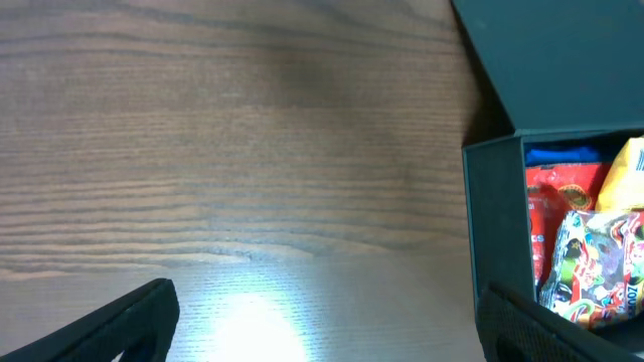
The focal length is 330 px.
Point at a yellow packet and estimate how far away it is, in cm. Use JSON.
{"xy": [620, 197], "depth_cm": 27.4}
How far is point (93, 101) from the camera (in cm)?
29.2
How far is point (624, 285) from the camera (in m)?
0.285
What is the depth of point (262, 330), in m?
0.305
